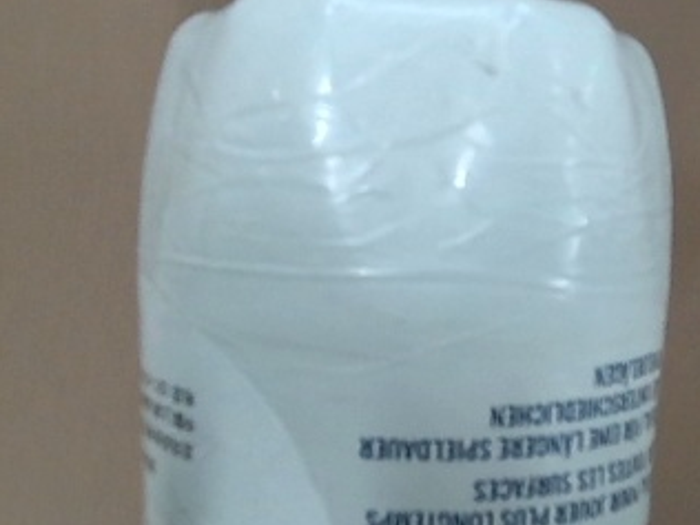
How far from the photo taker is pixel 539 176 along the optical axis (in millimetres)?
95

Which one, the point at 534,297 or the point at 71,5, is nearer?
the point at 534,297

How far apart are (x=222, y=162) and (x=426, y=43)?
27 mm

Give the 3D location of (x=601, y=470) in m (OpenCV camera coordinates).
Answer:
(0.030, 0.025, 0.099)

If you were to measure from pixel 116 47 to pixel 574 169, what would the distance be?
0.424 feet

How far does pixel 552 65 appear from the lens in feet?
0.316

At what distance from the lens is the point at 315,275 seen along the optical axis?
0.315 ft

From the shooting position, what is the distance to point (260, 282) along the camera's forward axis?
9.9 centimetres

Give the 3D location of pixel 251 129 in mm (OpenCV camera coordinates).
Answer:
(-11, -15, 99)

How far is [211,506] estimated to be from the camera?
0.103m

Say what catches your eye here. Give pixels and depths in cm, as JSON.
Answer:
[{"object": "can", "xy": [415, 357], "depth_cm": 9.5}]

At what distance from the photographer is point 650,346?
10.3 centimetres

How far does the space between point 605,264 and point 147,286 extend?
5.6 centimetres

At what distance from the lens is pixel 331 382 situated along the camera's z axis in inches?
3.80

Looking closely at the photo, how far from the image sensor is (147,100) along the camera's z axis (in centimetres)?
19.6

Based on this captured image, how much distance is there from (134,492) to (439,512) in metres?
0.140
